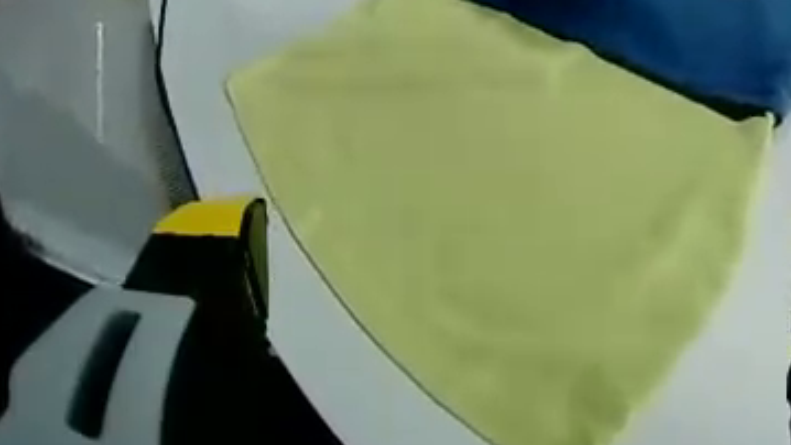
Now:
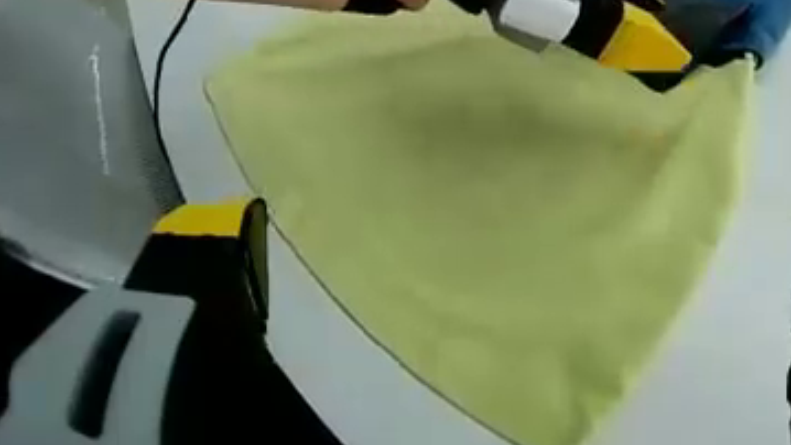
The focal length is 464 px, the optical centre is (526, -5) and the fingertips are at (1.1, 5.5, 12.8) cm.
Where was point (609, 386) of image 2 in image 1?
[613, 415]
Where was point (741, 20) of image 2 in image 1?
[762, 76]
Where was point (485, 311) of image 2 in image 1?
[497, 334]
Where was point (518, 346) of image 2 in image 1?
[526, 370]
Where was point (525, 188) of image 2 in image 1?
[541, 217]
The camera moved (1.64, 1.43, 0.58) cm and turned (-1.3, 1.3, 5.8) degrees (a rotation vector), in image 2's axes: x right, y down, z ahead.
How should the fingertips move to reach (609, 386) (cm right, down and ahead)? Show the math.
Same point in image 1: (613, 415)
Lens distortion: too large to triangulate
Depth by eye ≈ 13.1 cm
Right of the camera ≈ 3.2 cm
Down from the camera ≈ 15.3 cm
From the fingertips = (right, down, depth) - fingertips = (3.2, 15.3, 13.1) - (1.1, 5.5, 12.8) = (2.1, 9.8, 0.3) cm
Would the fingertips close on that exact spot? no
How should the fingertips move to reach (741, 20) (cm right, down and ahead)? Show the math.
Same point in image 1: (762, 76)
Lens distortion: too large to triangulate
Depth by eye ≈ 27.3 cm
Right of the camera ≈ 13.7 cm
Down from the camera ≈ 1.6 cm
From the fingertips = (right, down, depth) - fingertips = (13.7, 1.6, 27.3) - (1.1, 5.5, 12.8) = (12.6, -3.9, 14.5) cm
Would the fingertips close on that exact spot? no
